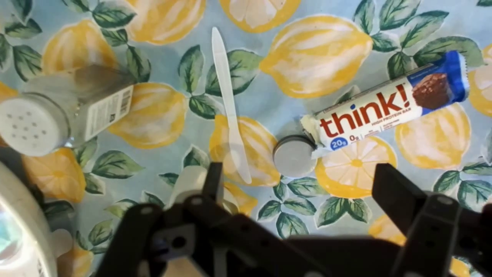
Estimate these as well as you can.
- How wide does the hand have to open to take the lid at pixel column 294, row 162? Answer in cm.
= 3.7
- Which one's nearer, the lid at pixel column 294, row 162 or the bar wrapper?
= bar wrapper
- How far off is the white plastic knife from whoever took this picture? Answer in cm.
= 28.5
